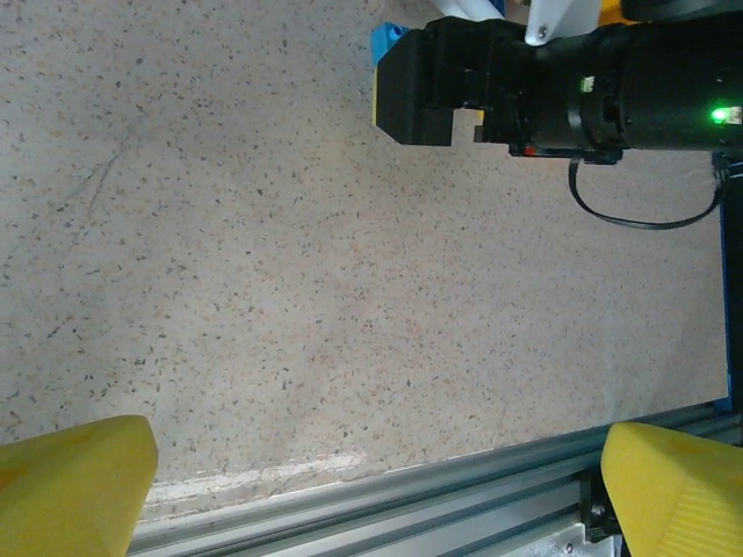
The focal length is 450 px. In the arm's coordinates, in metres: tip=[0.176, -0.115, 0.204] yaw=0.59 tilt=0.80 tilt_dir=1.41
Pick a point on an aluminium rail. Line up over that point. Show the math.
Aluminium rail: pixel (406, 493)
Where the gripper would land: (179, 362)
Gap right in the picture ~ 0.164 m
Gap up in the picture ~ -0.107 m
Picture right, in the arm's axes = (cos(yaw), sin(yaw)) = (cos(0.59), sin(0.59)) = (0.831, 0.556)
Picture up, in the arm's axes = (-sin(yaw), cos(yaw)) = (-0.556, 0.831)
Move = gap right * picture right + gap up * picture up = 0.164 * (0.831, 0.556) + (-0.107) * (-0.556, 0.831) = (0.196, 0.002) m
New position = tip + move = (0.176, -0.115) + (0.196, 0.002) = (0.372, -0.113) m
Distance to move = sqrt(0.196**2 + 0.002**2) = 0.196 m
Lined up to begin with (within 0.02 m)? 0.196 >= 0.02, so no
